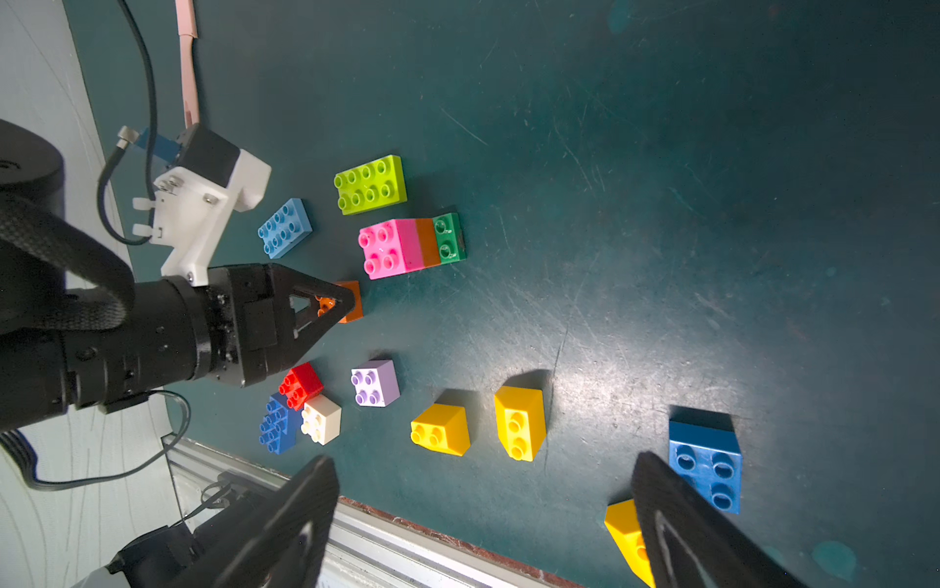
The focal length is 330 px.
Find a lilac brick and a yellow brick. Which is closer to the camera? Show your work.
Lilac brick: at (373, 376), depth ≈ 27.6 cm
Yellow brick: at (438, 429), depth ≈ 24.0 cm
Depths: 24.0 < 27.6
Closer: yellow brick
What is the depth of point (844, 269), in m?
0.148
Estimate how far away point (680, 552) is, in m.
0.071
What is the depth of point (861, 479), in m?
0.156
